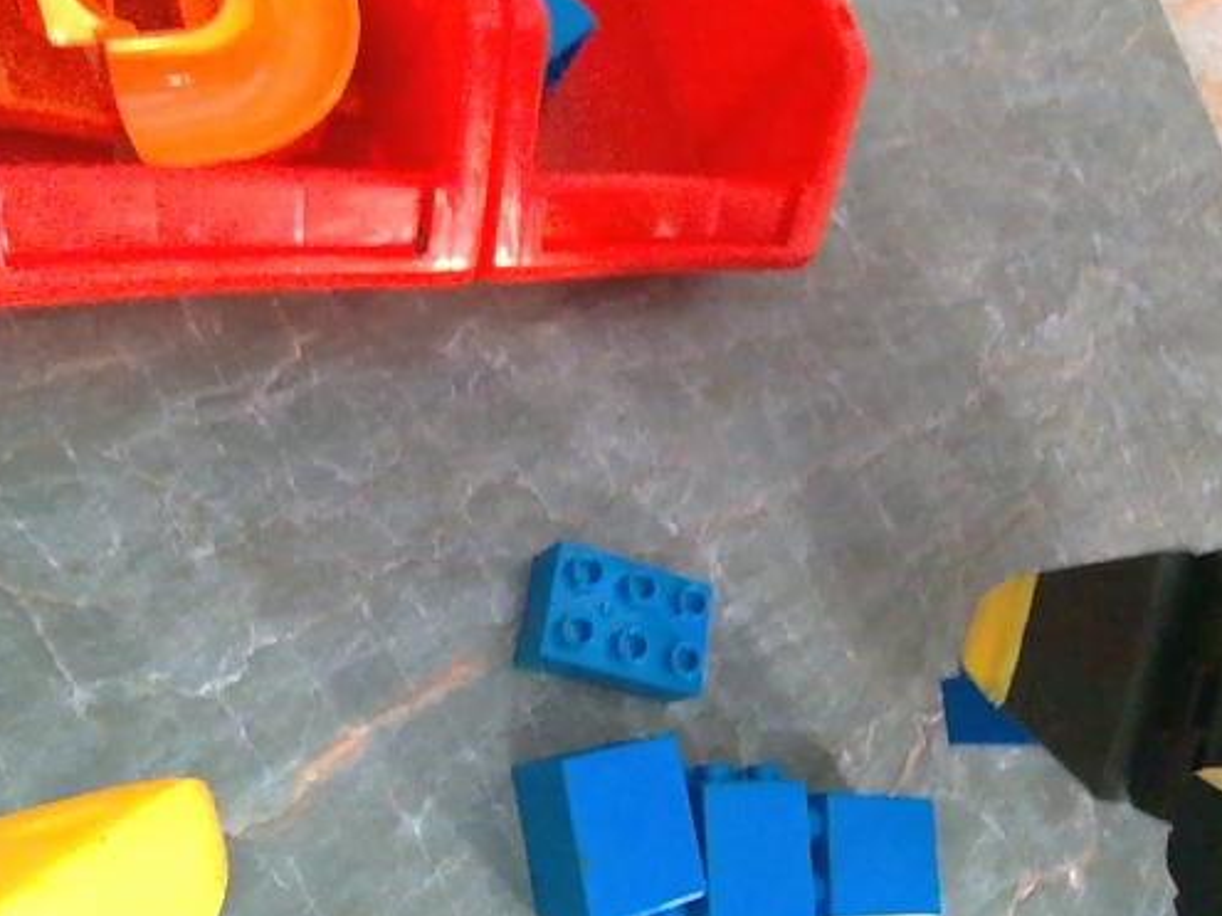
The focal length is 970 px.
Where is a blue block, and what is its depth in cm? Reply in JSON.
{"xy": [615, 623], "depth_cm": 25.6}
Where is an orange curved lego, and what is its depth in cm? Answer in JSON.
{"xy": [230, 87], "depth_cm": 23.2}
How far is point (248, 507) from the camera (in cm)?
23.7
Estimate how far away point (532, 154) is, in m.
0.24
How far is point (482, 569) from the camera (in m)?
0.26
